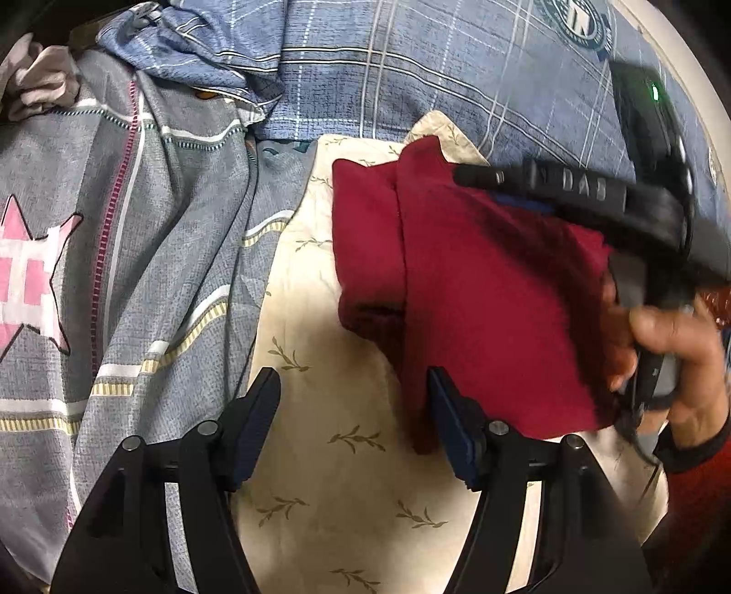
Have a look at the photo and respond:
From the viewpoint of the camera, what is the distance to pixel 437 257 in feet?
0.48

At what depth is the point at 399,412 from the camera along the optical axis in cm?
12.5

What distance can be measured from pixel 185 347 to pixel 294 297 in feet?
0.22

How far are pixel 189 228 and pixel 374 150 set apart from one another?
188 millimetres

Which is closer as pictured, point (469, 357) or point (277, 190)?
point (469, 357)

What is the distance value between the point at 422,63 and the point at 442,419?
31.3 centimetres

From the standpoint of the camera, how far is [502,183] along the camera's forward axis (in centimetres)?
12.2

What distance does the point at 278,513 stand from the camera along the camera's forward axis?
0.313 ft

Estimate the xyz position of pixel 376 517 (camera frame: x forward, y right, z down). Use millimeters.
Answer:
(98, 11, 98)

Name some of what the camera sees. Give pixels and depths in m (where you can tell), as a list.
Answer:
- star-pattern cover (137, 274): 0.140 m
- checked cover (411, 82): 0.220 m
- leaf-print cloth (329, 466): 0.109 m
- small garment (494, 297)

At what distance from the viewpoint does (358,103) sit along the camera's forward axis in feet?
0.82

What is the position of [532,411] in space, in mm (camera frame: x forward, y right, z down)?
(123, 99, 62)

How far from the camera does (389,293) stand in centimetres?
13.4

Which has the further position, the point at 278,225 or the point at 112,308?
the point at 278,225

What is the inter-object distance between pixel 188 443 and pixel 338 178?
18.1 centimetres

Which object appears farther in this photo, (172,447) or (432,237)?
(432,237)

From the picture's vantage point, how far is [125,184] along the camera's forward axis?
0.428 ft

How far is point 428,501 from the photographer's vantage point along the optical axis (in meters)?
0.10
